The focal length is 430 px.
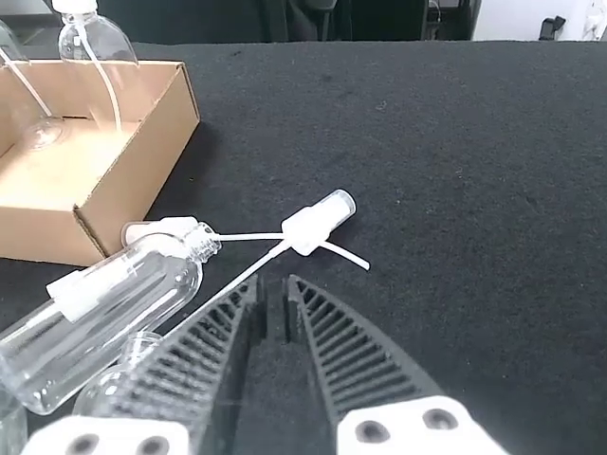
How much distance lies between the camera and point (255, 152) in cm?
30.8

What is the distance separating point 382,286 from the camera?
228 millimetres

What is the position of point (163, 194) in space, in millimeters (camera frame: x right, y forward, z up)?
(-91, 294, 19)

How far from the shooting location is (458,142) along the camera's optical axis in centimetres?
29.2

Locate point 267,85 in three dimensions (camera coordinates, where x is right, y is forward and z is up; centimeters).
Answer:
(-2.5, 36.5, 11.7)

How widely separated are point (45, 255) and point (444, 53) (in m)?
0.339

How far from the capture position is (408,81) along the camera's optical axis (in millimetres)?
343

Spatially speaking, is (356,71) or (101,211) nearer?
(101,211)

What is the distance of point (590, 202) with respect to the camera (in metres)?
0.249

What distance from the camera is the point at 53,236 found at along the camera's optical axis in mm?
240

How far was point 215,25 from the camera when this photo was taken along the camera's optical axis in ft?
2.193

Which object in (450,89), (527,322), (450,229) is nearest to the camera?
(527,322)

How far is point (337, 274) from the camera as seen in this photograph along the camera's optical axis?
0.237m

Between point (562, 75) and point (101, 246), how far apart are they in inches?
13.66

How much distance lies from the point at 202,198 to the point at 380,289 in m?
0.133

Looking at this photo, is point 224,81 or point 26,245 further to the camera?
point 224,81

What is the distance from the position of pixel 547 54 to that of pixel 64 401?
0.407 metres

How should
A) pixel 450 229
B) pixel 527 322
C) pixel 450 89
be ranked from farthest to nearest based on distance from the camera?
pixel 450 89, pixel 450 229, pixel 527 322

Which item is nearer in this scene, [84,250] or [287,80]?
[84,250]

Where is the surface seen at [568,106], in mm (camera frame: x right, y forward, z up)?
(192, 304, 82)

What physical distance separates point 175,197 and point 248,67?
0.163m

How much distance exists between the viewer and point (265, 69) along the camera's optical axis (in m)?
0.384
